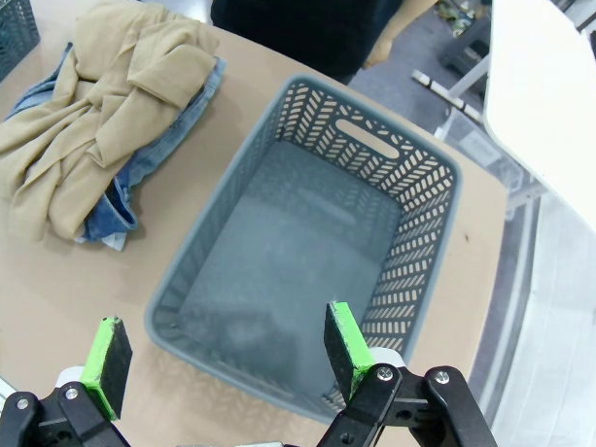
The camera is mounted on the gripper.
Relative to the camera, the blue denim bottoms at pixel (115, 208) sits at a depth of 32.6 cm.
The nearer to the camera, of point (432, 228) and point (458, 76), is point (432, 228).
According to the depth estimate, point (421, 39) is 195.9 cm from the camera.
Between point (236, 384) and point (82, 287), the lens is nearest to point (236, 384).
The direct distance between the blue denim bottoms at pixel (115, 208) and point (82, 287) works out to 11.5 cm.
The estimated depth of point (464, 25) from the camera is 208.8 cm.
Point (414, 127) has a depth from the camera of 53.4 cm.
